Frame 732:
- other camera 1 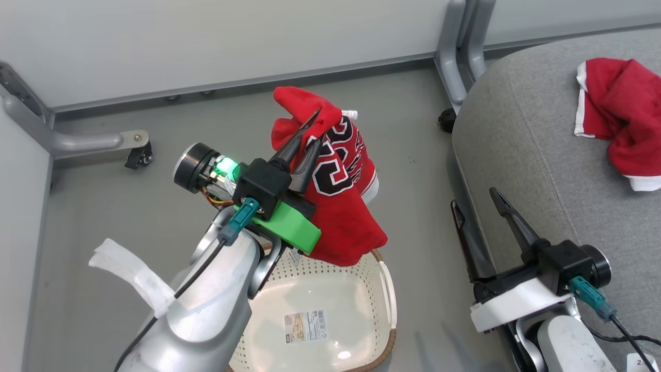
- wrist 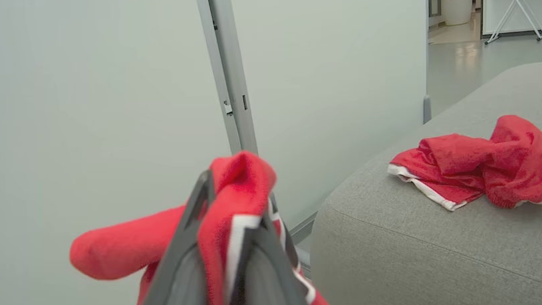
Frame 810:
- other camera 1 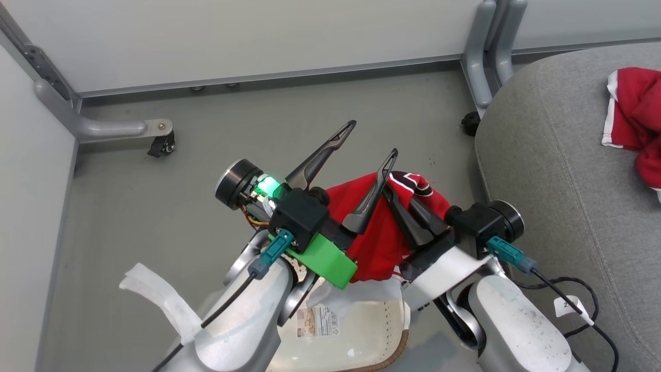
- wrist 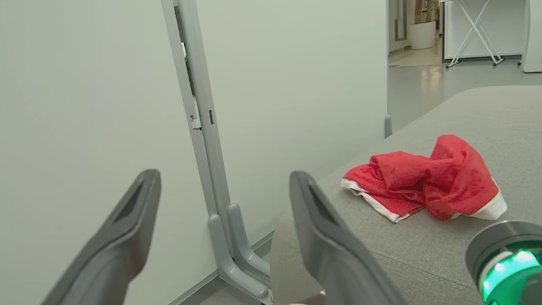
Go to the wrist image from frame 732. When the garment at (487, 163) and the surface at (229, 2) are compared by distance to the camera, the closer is the garment at (487, 163).
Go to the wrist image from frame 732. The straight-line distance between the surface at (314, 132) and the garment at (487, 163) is 501 millimetres.
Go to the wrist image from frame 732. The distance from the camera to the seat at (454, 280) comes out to 419 millimetres.
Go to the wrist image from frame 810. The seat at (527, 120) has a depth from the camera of 755 millimetres.
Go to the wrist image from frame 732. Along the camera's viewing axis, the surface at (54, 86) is 460 millimetres out.
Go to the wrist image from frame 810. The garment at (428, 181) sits 478 millimetres from the camera.
